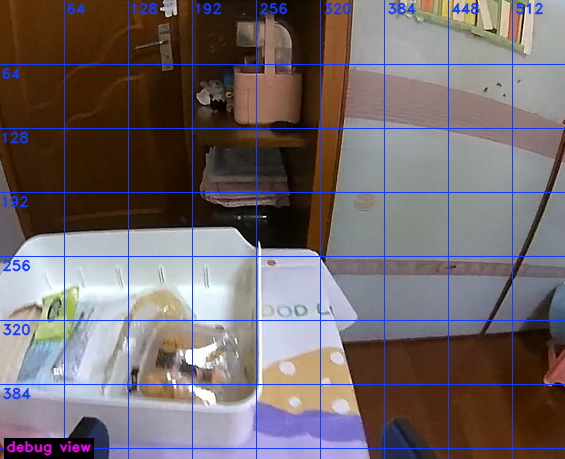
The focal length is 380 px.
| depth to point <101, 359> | 32 centimetres |
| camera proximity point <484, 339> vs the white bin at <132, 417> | the white bin at <132, 417> |
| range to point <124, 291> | 47 centimetres |
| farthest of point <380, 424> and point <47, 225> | point <47, 225> |
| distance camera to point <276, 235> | 127 centimetres |
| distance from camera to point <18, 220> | 147 centimetres |
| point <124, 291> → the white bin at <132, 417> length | 25 centimetres |
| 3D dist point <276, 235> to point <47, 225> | 112 centimetres |
